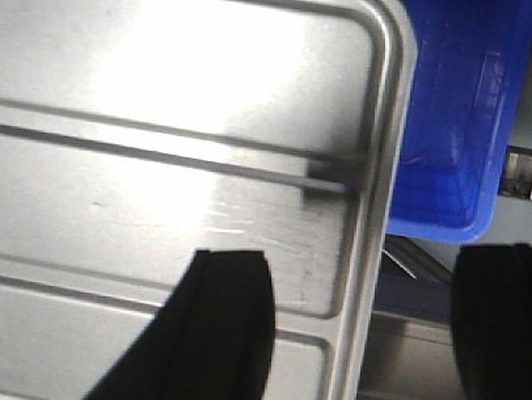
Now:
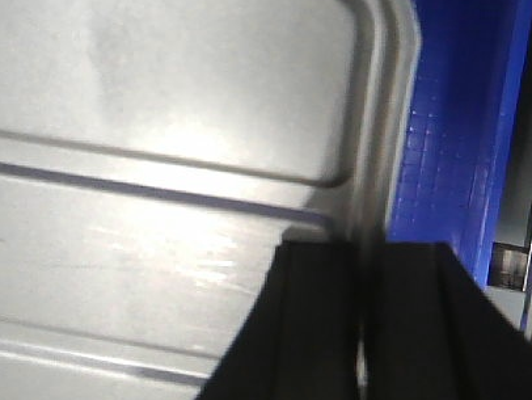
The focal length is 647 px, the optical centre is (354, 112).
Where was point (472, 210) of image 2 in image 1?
[479, 112]
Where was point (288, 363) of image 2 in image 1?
on the gripper
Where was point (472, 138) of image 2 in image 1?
[480, 28]
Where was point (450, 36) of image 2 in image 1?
out of view
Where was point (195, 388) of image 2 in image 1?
out of view
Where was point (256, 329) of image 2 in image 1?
on the gripper
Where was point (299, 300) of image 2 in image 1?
on the gripper
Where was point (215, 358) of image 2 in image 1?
out of view
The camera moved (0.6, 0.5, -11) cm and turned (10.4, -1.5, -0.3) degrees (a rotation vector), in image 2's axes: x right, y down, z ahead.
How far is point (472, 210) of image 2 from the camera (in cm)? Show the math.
Same point in image 1: (479, 112)
Lens distortion: small
With the camera's turn undone = (479, 112) rotated by (-10.4, 1.5, 0.3) degrees = (499, 232)
Parallax in x = 499 - 472 = 27 px
Pixels from centre = 499 - 354 = 145 px
Depth = (focal length × move right - pixels from centre × move ahead) / parallax = (647 × 0.6 - 145 × (-11)) / 27 = (388.2 - (-1595)) / 27 = 1983.2 / 27 = 73.5 cm
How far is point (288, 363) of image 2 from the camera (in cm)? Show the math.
Same point in image 1: it moves with the camera, so can't triangulate
Estimated depth ≈ 8.2 cm
